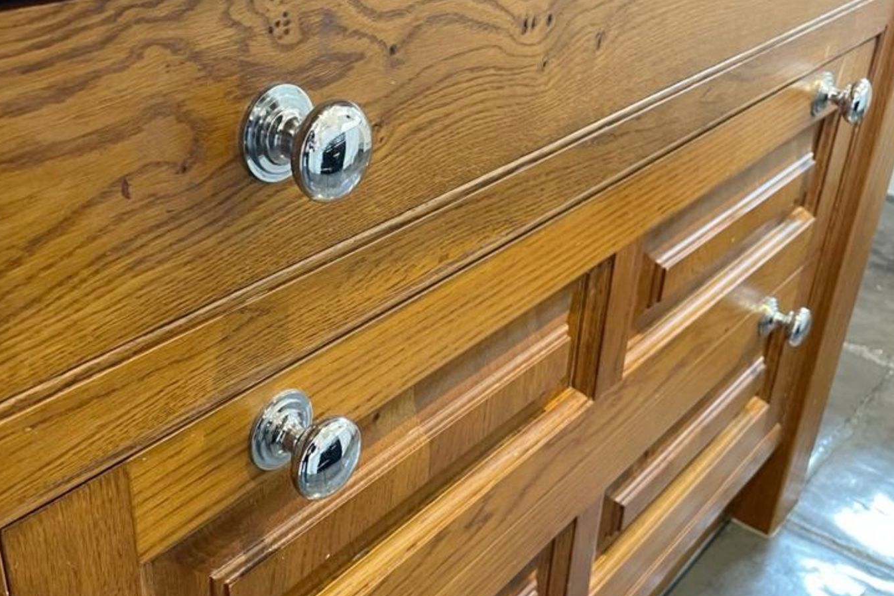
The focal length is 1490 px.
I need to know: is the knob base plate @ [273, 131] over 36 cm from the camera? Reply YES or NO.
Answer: YES.
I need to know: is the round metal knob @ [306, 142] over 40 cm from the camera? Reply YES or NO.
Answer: YES.
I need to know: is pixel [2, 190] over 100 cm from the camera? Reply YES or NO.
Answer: NO.
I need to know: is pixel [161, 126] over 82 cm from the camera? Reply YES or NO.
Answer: NO.
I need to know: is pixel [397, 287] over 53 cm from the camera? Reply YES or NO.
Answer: YES.
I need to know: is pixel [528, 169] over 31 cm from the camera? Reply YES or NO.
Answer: YES.
